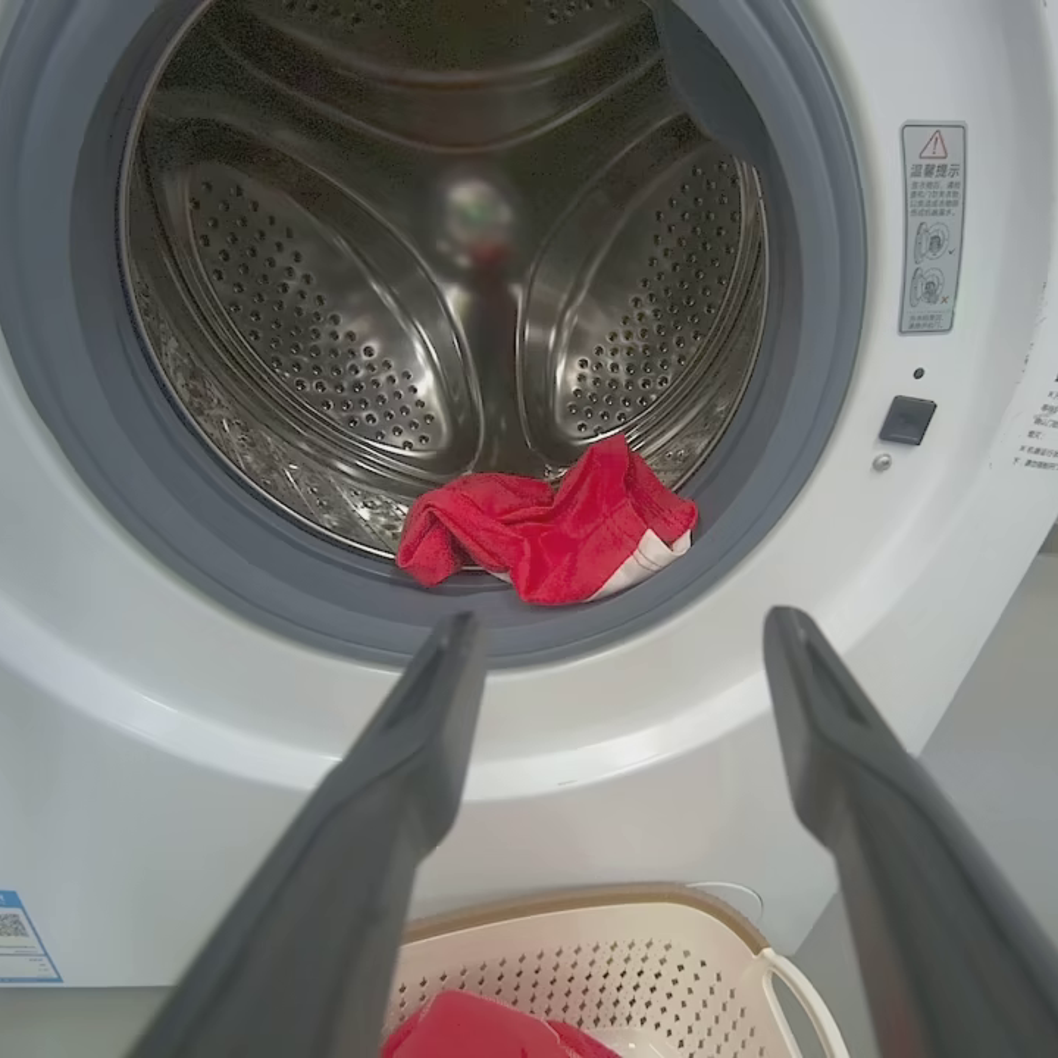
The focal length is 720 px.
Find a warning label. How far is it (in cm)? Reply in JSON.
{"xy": [935, 141], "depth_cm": 26.1}
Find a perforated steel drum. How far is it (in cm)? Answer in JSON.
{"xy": [444, 215], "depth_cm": 56.5}
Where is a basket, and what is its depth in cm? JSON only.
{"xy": [641, 964], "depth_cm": 45.8}
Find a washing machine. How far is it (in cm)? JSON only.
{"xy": [184, 269], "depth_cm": 52.4}
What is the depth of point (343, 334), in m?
0.590
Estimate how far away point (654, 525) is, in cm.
34.9
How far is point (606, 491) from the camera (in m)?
0.384
